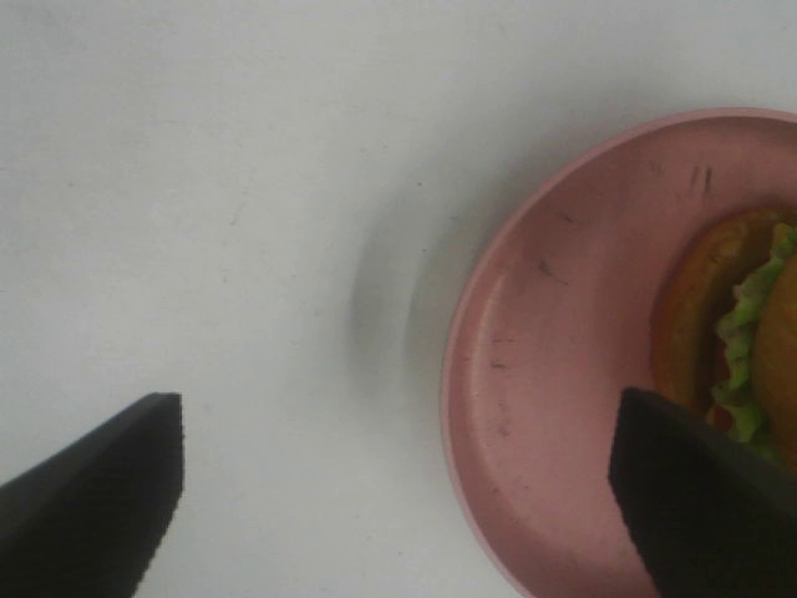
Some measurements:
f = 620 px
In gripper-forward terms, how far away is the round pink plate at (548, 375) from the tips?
103 mm.

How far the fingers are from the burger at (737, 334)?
148 mm.

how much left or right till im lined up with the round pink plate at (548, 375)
Right 59 mm.

